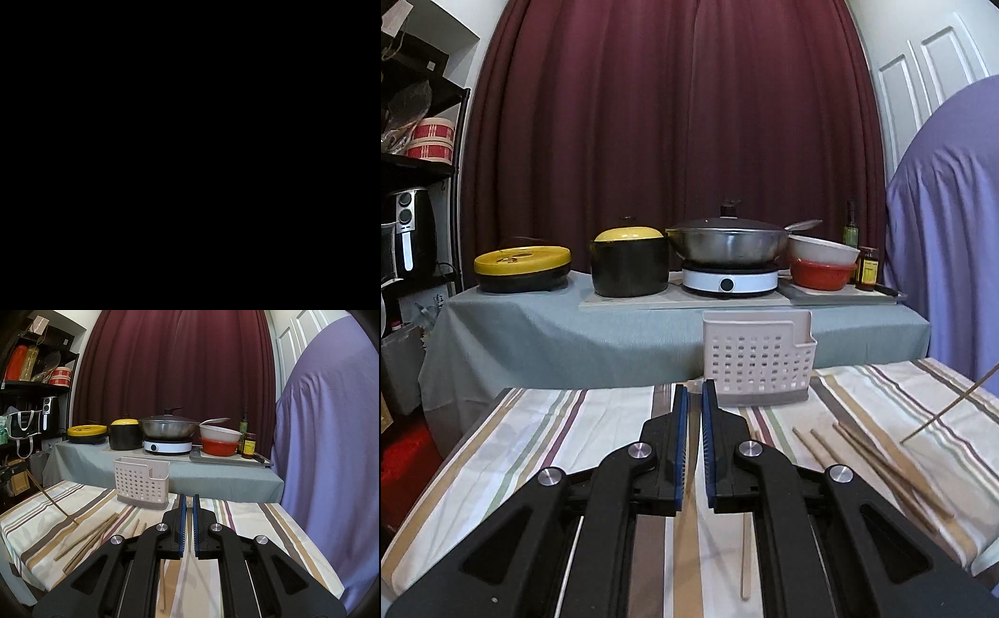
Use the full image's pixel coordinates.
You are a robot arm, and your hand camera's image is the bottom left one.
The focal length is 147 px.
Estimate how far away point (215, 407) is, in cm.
101.6
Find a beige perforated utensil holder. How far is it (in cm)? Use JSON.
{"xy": [142, 485], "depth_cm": 43.6}
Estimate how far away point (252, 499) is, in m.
0.58
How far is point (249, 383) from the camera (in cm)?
91.6
